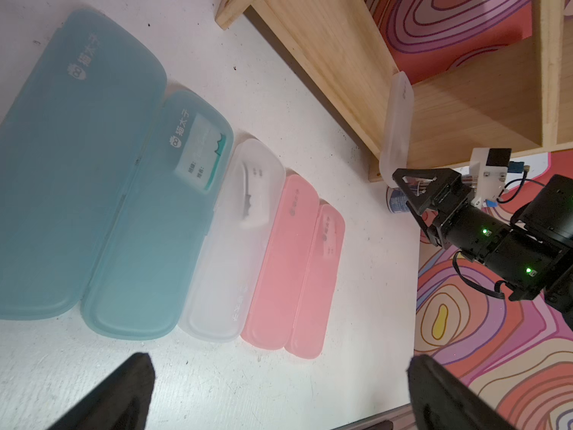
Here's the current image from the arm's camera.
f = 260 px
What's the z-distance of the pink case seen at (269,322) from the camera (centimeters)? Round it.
Around 32 centimeters.
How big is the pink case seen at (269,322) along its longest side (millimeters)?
It's about 217 millimeters long.
